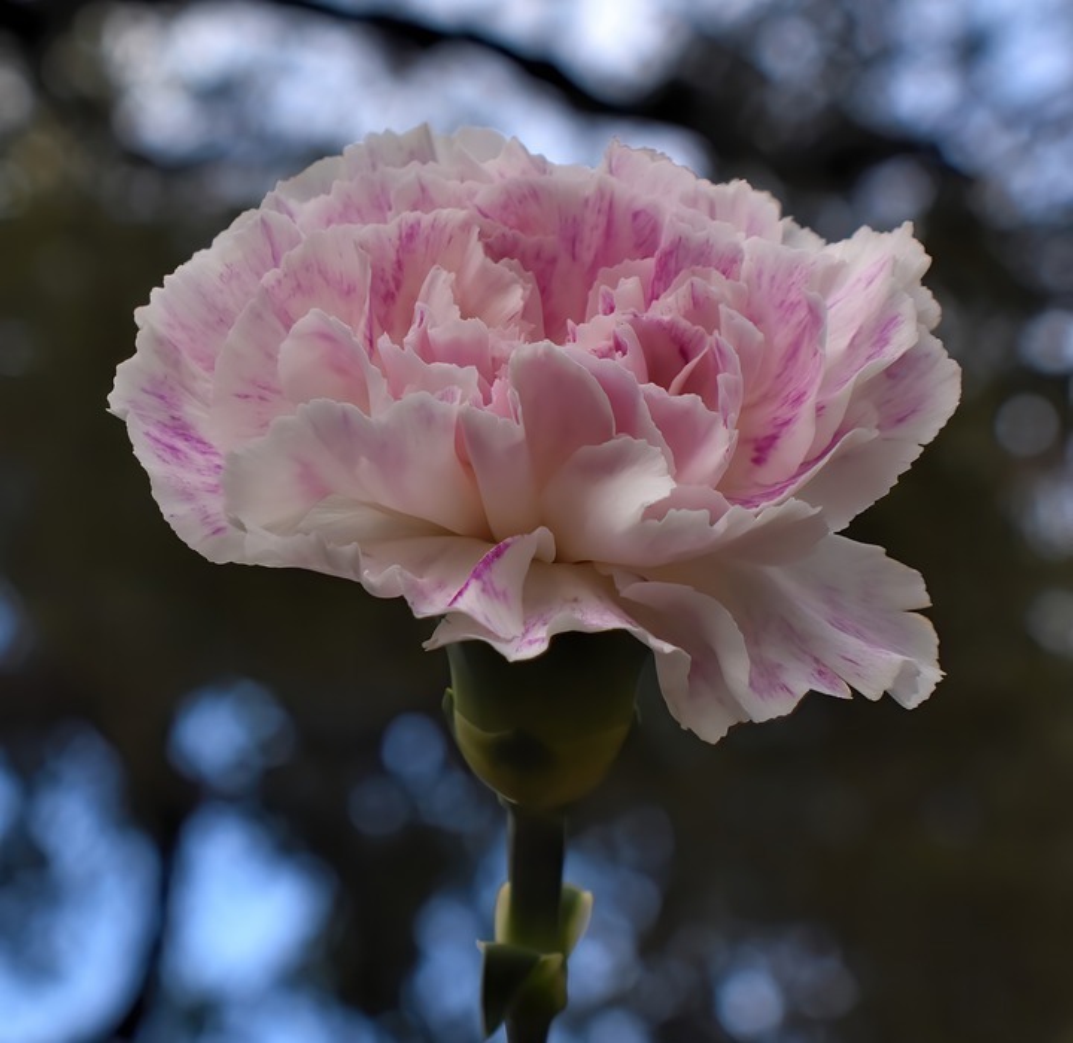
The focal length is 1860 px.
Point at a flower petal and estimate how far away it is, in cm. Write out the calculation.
Pixel: (355, 467)
Edges: (224, 476), (462, 467)
Size in pixels = √((462 - 224)² + (476 - 467)²) = 238 px
Real size ≈ 1.8 cm
Distance from the camera = focal length · real size / size in pixels = 1860 · 1.8 / 238 = 14.1 cm
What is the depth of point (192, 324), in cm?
15.6
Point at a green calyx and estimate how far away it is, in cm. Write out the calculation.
Pixel: (544, 714)
Edges: (458, 744), (637, 681)
Size in pixels = √((637 - 458)² + (744 - 681)²) = 190 px
Real size ≈ 1.5 cm
Distance from the camera = focal length · real size / size in pixels = 1860 · 1.5 / 190 = 14.7 cm
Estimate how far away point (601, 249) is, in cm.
15.9
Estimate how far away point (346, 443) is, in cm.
14.1
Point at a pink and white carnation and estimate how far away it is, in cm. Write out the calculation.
Pixel: (558, 414)
Edges: (140, 313), (885, 486)
Size in pixels = √((885 - 140)² + (486 - 313)²) = 765 px
Real size ≈ 6.1 cm
Distance from the camera = focal length · real size / size in pixels = 1860 · 6.1 / 765 = 14.8 cm
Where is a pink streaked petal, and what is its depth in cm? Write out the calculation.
Pixel: (804, 626)
Edges: (640, 617), (935, 638)
Size in pixels = √((935 - 640)² + (638 - 617)²) = 296 px
Real size ≈ 2.4 cm
Distance from the camera = focal length · real size / size in pixels = 1860 · 2.4 / 296 = 15.1 cm
